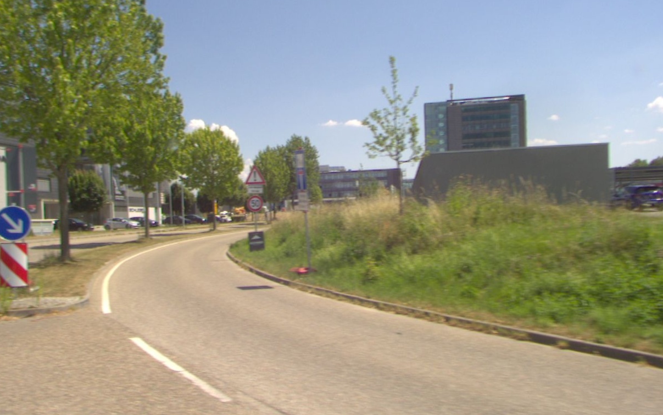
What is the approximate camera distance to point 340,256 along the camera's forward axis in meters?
13.8

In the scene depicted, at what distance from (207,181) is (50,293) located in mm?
34756

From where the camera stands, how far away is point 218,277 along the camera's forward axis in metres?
14.3

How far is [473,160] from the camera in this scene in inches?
691

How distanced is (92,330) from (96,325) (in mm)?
394

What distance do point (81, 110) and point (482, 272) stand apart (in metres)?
10.9

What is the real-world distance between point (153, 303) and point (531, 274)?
6.65 metres

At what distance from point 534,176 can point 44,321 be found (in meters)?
14.4

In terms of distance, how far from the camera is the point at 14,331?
7254 mm

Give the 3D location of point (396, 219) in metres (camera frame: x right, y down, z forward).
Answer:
(1.55, 0.28, 13.04)

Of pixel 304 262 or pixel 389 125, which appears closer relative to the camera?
pixel 389 125

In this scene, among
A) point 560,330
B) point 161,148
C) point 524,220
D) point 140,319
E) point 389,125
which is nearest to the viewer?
point 560,330

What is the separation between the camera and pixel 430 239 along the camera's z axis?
12.0 m

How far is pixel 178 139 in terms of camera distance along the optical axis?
2963 centimetres

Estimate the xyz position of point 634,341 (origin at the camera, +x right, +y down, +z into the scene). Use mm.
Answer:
(3296, 1408, 6084)

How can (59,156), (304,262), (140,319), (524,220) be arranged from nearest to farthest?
(140,319) → (524,220) → (304,262) → (59,156)

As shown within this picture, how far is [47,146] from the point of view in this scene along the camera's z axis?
15.8 meters

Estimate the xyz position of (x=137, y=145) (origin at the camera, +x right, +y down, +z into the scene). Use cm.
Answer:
(-1117, -342, 3039)

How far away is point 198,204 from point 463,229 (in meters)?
66.4

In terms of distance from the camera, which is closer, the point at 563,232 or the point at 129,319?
the point at 129,319

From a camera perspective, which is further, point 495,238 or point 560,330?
point 495,238

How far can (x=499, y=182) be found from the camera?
56.9 ft

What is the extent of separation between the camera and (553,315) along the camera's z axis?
7328mm
